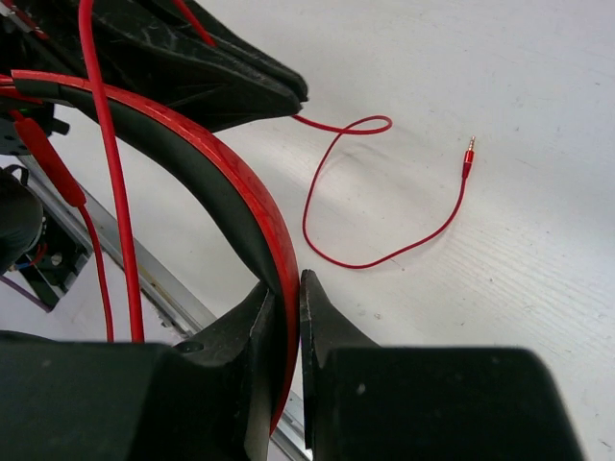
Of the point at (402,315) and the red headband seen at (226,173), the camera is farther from the point at (402,315).
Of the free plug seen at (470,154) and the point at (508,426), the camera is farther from the free plug seen at (470,154).
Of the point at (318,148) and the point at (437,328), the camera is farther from the point at (318,148).
